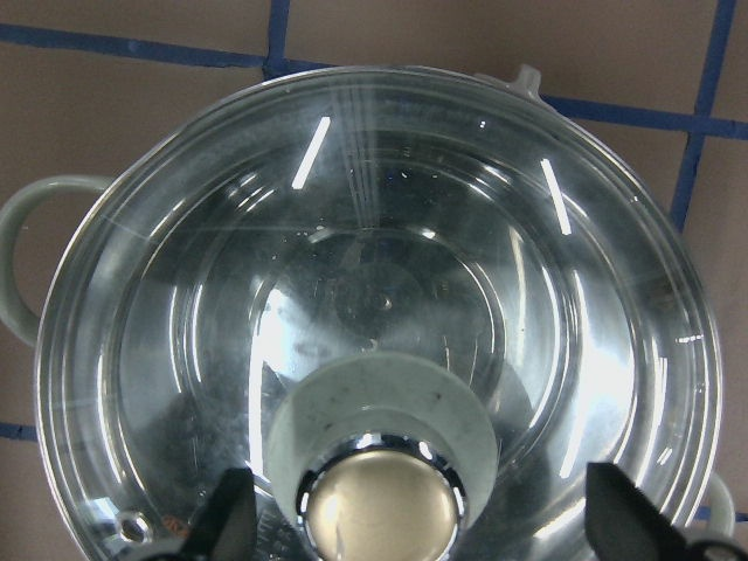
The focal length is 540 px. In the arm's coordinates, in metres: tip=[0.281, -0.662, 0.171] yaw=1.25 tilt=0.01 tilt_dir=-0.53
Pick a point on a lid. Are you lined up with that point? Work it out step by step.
Lid: at (499, 286)
Going straight down, the gripper lands at: (416, 476)
Error right in the image ≈ 0.051 m
Error up in the image ≈ 0.040 m
Image right, in the arm's axes = (cos(yaw), sin(yaw)) = (cos(1.25), sin(1.25)) = (0.315, 0.949)
Image up, in the arm's axes = (-sin(yaw), cos(yaw)) = (-0.949, 0.315)
Move = error right * image right + error up * image up = 0.051 * (0.315, 0.949) + 0.040 * (-0.949, 0.315) = (-0.022, 0.061) m
New position = tip + move = (0.281, -0.662) + (-0.022, 0.061) = (0.259, -0.601) m
Distance to move = sqrt((-0.022)^2 + 0.061^2) = 0.065 m
Lined up (within 0.02 m)? 0.065 >= 0.02, so no
